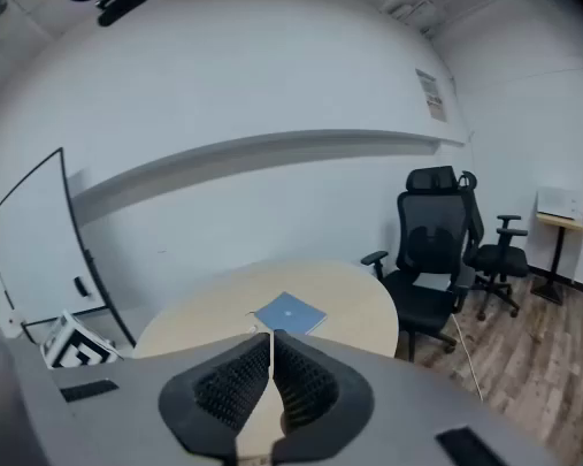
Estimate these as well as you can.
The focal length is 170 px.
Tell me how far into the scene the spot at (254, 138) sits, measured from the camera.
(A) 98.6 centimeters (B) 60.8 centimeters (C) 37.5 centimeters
A
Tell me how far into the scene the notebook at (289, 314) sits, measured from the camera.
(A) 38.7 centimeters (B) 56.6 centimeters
B
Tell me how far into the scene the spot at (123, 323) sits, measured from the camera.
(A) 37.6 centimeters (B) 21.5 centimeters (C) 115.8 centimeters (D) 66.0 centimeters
D
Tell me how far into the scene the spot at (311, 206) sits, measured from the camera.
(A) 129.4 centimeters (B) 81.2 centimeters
A
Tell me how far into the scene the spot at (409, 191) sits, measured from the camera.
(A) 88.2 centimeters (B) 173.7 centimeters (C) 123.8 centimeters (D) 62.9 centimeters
C
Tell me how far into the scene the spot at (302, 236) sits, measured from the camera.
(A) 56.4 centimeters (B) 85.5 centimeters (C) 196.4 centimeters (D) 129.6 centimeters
D
